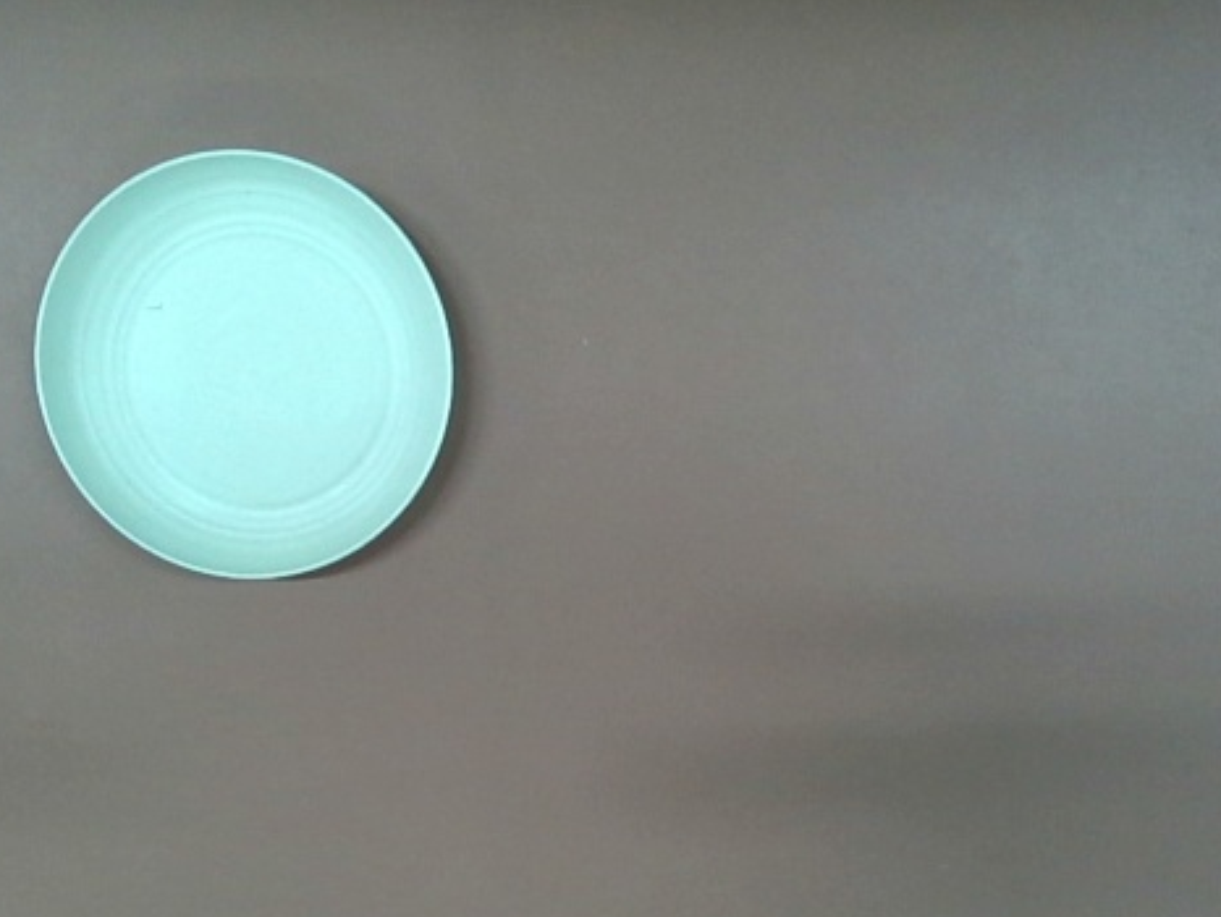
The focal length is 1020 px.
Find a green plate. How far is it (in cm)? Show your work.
Location: (242, 339)
Edge pixels: (91, 212), (397, 517)
Apparent size = √((397 - 91)² + (517 - 212)²) = 432 px
Physical size ≈ 22.9 cm
Distance = focal length × physical size / apparent size = 1020 × 22.9 / 432 = 54.1 cm
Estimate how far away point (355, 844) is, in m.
0.62
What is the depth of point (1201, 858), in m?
0.60
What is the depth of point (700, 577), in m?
0.58
